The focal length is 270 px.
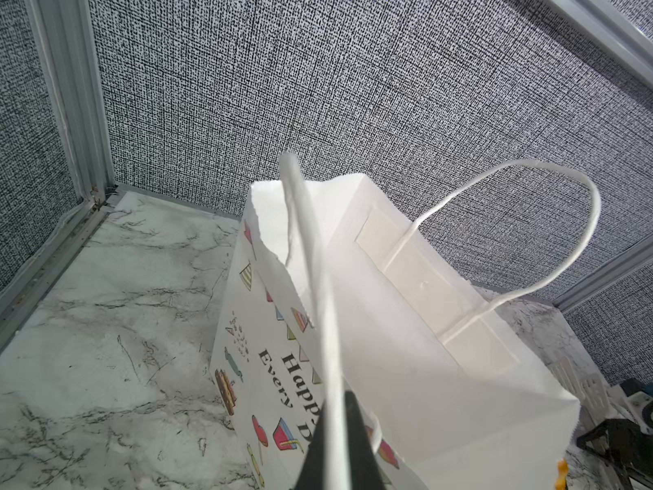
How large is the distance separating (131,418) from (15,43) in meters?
0.388

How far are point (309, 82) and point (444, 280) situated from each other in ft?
1.122

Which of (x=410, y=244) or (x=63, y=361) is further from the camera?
(x=63, y=361)

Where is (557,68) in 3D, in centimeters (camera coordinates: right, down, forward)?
(35.3, -25.2, 41.0)

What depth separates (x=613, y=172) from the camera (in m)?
0.529

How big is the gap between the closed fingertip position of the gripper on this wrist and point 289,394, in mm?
98

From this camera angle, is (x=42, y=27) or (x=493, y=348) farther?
(x=42, y=27)

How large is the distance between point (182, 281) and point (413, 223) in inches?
13.04

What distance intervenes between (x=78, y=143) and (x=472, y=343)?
1.804 feet

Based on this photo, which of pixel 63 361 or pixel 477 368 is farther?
pixel 63 361

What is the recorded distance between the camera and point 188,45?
381 millimetres

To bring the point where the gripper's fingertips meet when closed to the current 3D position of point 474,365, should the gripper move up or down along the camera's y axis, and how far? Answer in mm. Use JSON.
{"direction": "down", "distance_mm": 36}

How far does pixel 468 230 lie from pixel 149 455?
0.639m

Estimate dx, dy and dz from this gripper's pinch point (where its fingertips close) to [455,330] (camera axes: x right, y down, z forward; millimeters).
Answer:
(102, 12, 122)

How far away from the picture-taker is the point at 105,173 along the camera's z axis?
0.459 m

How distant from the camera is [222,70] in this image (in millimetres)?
400

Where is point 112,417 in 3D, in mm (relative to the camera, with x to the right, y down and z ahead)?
(-215, 161, 278)

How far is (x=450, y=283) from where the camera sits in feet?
0.711

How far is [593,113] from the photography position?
1.492 feet

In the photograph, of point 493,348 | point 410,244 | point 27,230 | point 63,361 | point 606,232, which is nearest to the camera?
point 493,348

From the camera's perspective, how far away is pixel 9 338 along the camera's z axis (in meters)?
0.289

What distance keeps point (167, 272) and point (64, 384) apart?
155mm

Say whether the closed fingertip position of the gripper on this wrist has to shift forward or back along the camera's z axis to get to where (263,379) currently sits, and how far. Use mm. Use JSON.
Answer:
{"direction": "forward", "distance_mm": 117}

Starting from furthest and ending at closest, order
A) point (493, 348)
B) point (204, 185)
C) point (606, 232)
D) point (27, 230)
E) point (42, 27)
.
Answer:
point (606, 232), point (204, 185), point (27, 230), point (42, 27), point (493, 348)

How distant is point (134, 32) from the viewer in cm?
37.0

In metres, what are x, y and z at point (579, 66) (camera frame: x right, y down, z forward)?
(0.386, -0.254, 0.408)

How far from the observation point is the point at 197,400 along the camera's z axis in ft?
1.026
